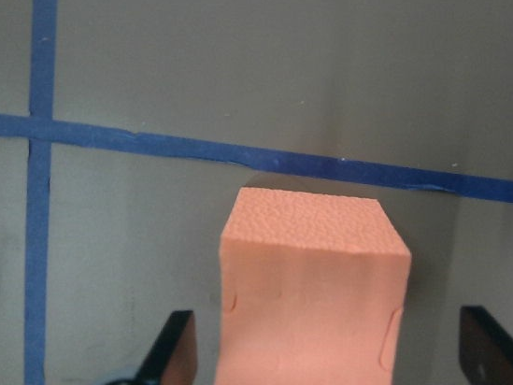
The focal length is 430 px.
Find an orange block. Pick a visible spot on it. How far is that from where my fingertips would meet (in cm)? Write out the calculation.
Where the fingertips would meet: pixel (324, 318), depth ≈ 16.0 cm
Orange block: pixel (313, 281), depth ≈ 13.2 cm
Ahead = object depth − fingertip depth = 13.2 − 16.0 = -2.8 cm
Right of the fingertips ≈ -0.6 cm
Down from the fingertips ≈ -2.2 cm
Straight-line distance = √(ahead² + right² + down²) = √((-2.8)² + (-0.6)² + (-2.2)²) = 3.6 cm
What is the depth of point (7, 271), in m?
0.20
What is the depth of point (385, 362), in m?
0.14
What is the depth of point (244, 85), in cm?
17.8
